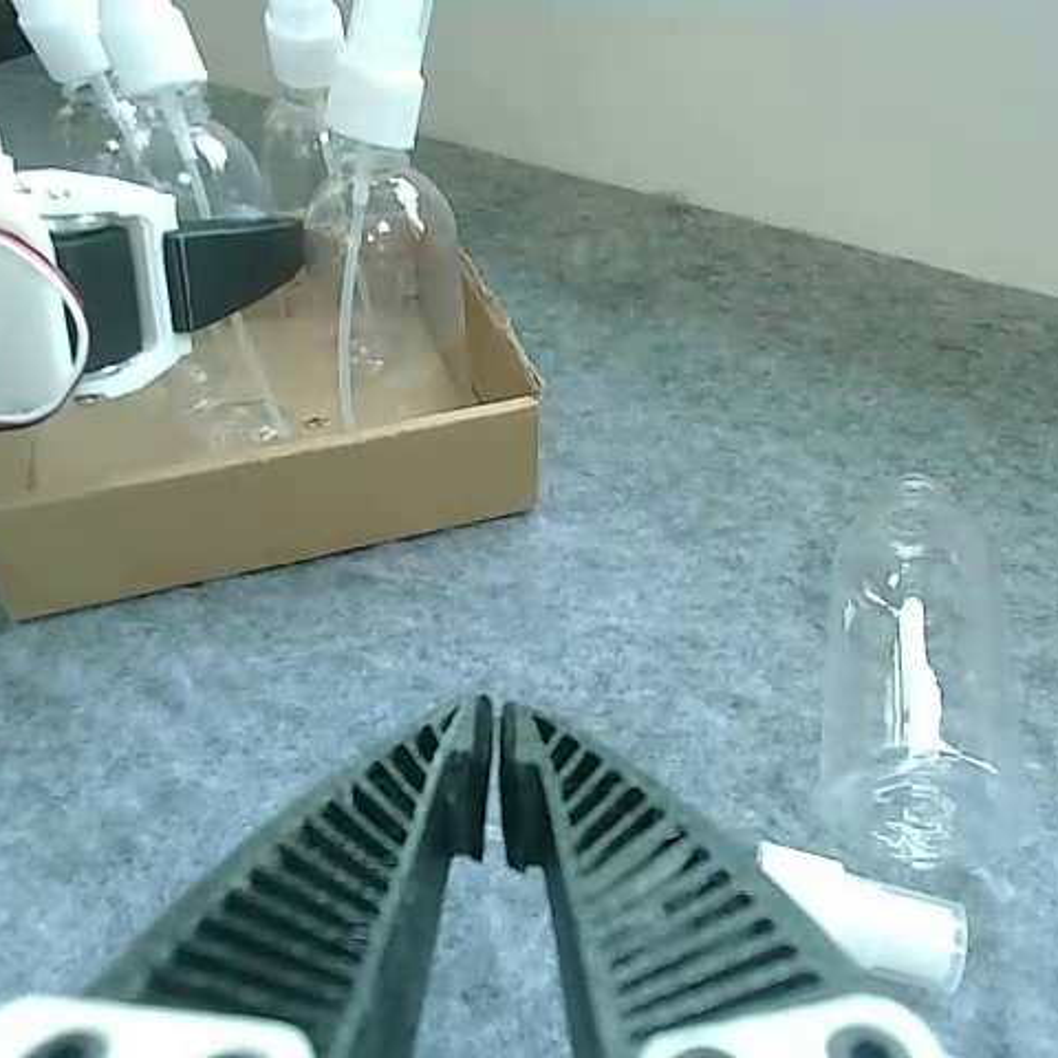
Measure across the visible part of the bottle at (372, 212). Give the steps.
Physical size ~ 3.9 cm
Opposite edges: (304, 221), (448, 203)
Apparent size = sqrt((448 - 304)**2 + (221 - 203)**2) = 145 px
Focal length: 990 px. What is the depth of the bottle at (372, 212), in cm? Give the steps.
Distance = focal length * physical size / apparent size = 990 * 3.9 / 145 = 26.6 cm
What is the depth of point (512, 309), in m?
0.397
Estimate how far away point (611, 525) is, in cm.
30.1
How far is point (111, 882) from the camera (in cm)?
21.4
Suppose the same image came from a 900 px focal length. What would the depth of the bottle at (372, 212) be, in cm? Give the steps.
Distance = focal length * physical size / apparent size = 900 * 3.9 / 145 = 24.2 cm
